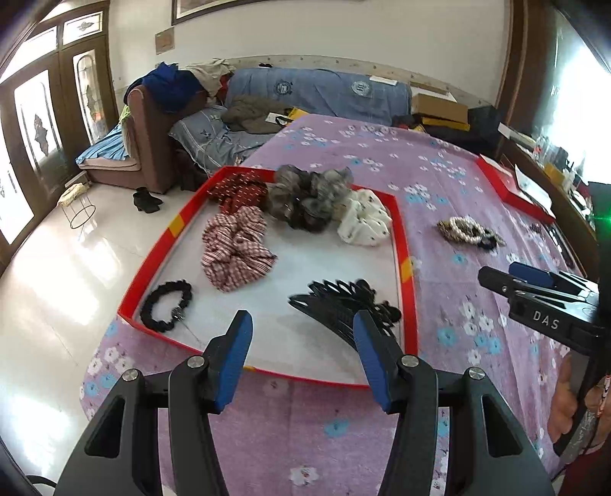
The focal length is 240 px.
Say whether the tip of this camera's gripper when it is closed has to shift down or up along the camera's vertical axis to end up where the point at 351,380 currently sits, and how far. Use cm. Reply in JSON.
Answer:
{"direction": "down", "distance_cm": 6.9}

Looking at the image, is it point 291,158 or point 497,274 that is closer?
point 497,274

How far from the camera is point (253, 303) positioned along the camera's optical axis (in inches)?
8.31

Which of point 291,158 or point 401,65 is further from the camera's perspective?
point 401,65

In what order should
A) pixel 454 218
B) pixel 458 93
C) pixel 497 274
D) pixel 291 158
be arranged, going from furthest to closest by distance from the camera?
pixel 458 93 > pixel 291 158 > pixel 454 218 > pixel 497 274

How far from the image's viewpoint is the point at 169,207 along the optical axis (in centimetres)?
152.0

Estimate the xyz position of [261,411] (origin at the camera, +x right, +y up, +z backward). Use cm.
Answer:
(-3.4, -12.2, -15.2)

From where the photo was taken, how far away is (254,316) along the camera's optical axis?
0.663 ft

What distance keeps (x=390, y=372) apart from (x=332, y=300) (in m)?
0.119

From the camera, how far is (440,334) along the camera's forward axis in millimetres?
205

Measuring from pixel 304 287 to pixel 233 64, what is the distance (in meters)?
2.269

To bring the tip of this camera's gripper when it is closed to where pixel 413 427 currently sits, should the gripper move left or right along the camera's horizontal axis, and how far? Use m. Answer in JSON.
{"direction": "right", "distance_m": 0.029}

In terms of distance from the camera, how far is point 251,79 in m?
1.441

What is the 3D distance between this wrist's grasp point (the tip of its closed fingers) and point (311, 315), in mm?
64

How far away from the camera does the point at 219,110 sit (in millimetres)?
1521

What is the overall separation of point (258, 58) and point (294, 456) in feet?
7.608

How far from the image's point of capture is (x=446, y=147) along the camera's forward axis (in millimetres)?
581

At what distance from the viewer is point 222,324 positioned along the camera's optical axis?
0.193 metres

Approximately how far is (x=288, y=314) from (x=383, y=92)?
5.481ft

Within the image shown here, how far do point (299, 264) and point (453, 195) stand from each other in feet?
1.218

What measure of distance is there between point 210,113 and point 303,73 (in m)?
0.768

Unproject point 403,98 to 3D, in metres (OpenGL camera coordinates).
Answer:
(0.682, 1.071, -1.236)

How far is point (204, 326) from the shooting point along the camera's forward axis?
0.190 m

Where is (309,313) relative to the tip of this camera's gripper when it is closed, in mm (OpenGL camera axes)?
(5, -14, -62)

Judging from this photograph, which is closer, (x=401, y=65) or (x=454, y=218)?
(x=454, y=218)

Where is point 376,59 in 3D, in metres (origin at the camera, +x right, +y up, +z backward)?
(0.555, 1.490, -1.263)

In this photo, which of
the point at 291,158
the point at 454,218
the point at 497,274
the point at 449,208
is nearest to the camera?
the point at 497,274
